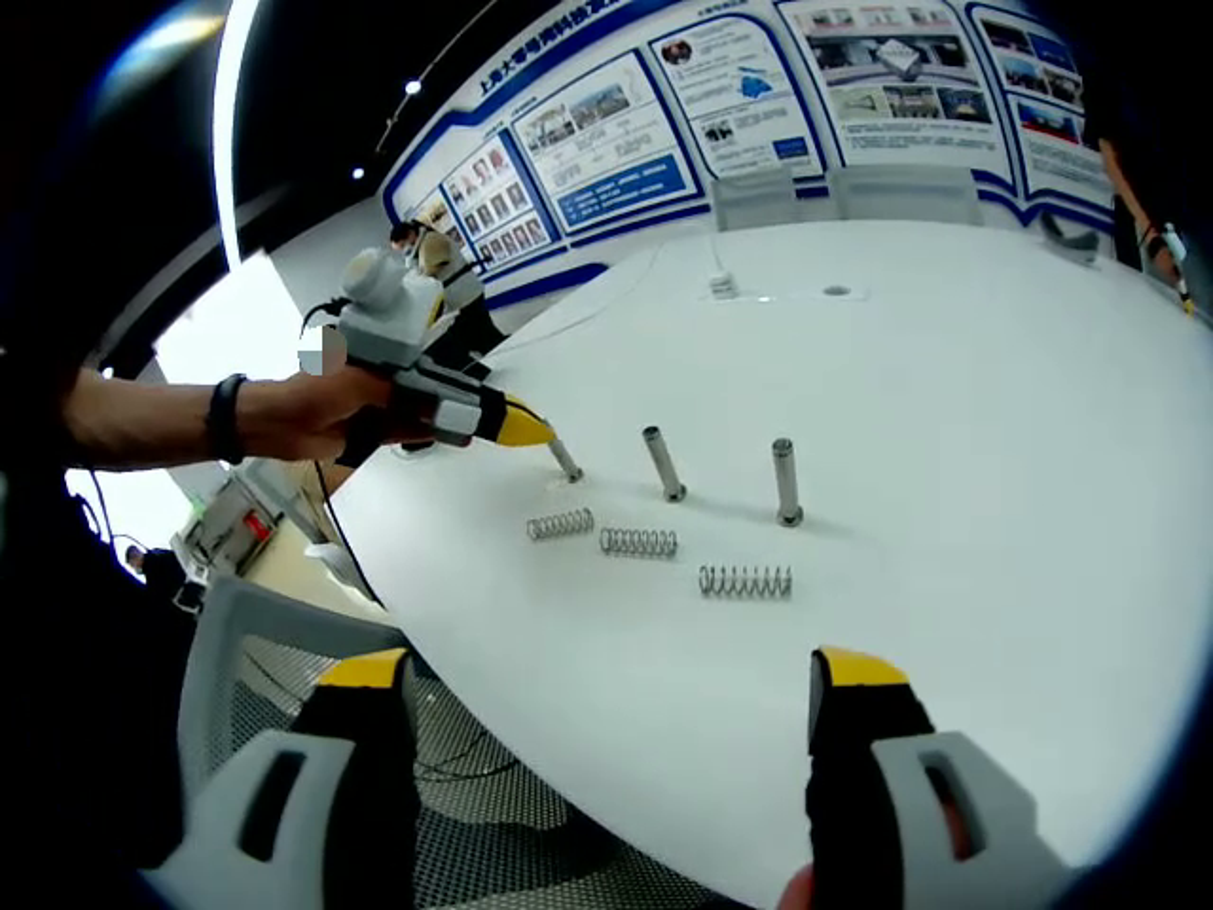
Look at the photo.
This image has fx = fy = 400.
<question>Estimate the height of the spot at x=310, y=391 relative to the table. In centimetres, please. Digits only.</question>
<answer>19</answer>
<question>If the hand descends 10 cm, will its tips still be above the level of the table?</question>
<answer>no</answer>
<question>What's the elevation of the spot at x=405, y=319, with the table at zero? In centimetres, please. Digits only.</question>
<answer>19</answer>
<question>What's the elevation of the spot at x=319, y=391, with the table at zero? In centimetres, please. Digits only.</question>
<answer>18</answer>
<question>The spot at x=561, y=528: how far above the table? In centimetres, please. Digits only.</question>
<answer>0</answer>
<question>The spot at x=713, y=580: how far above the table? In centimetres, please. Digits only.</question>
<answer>0</answer>
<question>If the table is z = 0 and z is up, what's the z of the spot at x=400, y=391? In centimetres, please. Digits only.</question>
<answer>15</answer>
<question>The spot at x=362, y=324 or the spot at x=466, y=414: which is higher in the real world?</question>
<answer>spot at x=362, y=324</answer>
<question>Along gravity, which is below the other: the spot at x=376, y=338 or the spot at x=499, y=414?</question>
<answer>spot at x=499, y=414</answer>
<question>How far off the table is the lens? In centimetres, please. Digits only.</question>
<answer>19</answer>
